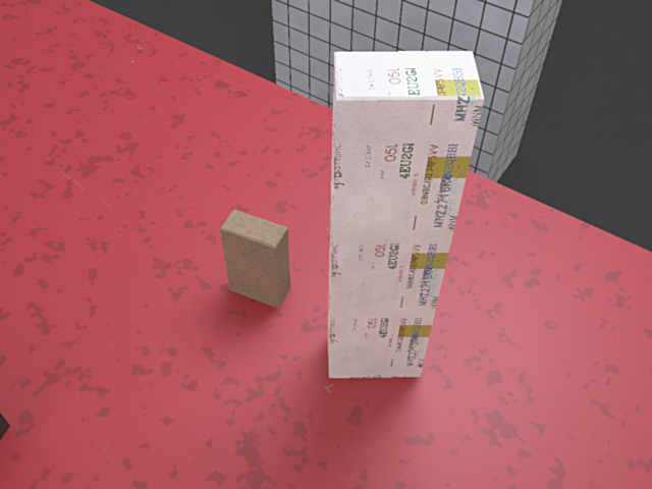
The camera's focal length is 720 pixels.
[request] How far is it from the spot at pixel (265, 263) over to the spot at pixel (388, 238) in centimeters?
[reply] 9.7
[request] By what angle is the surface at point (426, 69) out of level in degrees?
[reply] 0
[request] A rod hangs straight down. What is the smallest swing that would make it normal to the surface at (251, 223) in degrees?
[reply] 0
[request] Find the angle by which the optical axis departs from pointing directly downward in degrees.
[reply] 39
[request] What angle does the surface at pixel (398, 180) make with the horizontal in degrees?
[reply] 90
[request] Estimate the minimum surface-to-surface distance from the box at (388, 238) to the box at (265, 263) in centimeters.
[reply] 3.0
